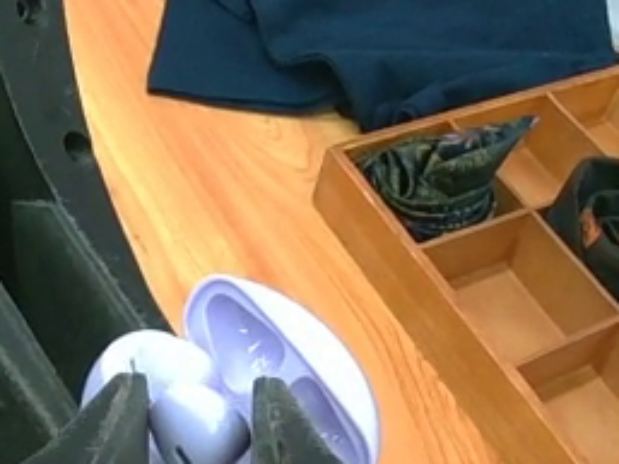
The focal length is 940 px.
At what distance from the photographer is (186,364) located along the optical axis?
0.16 meters

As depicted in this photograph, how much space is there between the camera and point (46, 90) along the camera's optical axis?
0.662 feet

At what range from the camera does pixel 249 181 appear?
60.1cm

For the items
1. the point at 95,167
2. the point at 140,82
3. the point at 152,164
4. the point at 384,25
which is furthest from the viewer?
the point at 384,25

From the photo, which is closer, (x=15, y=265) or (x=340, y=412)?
(x=340, y=412)

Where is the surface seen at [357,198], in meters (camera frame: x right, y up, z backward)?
(0.027, 0.019, -0.551)

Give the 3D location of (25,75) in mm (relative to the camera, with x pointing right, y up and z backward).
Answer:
(-61, 34, -199)

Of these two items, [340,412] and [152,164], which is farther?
[152,164]

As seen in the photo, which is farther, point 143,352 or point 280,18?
point 280,18

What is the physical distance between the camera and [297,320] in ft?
0.54

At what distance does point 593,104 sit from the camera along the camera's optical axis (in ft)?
2.25

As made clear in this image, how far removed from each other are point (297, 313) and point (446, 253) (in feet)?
1.26

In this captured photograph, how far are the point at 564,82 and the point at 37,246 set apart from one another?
20.54 inches

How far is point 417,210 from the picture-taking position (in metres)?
0.54

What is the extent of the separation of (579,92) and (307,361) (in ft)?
1.80

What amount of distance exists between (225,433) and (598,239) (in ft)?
1.41

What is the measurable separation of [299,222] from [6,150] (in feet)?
1.28

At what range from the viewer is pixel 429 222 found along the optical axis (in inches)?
21.32

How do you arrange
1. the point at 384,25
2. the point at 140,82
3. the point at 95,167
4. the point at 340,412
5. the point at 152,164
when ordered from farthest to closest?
the point at 384,25 > the point at 140,82 > the point at 152,164 > the point at 95,167 > the point at 340,412

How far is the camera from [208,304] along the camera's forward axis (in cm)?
17.0

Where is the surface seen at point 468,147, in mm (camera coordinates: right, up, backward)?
(89, 47, -543)

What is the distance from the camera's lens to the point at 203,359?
163 millimetres

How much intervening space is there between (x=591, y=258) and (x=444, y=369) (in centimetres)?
10.6
